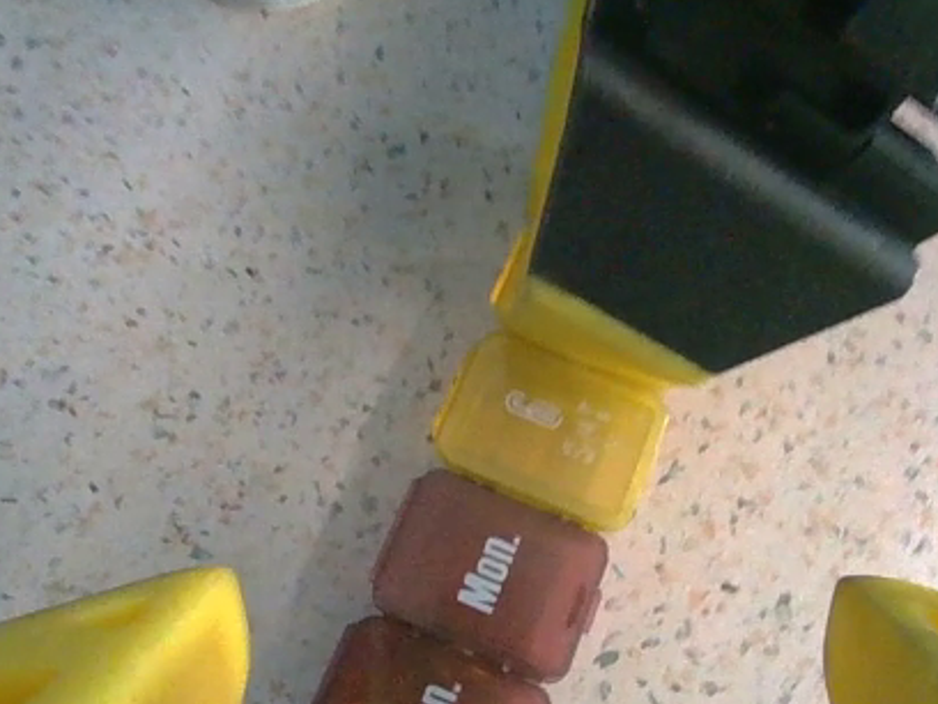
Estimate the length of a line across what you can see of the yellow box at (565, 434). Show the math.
True size ≈ 4.2 cm
Opposite edges: (446, 393), (653, 464)
Apparent size = √((653 - 446)² + (464 - 393)²) = 219 px
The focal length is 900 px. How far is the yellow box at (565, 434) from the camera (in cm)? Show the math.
Depth = focal length × true size / apparent size = 900 × 4.2 / 219 = 17.3 cm
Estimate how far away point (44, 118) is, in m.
0.217
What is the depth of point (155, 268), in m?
0.205
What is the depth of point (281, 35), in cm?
22.8
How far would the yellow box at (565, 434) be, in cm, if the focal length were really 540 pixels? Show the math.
Depth = focal length × true size / apparent size = 540 × 4.2 / 219 = 10.4 cm
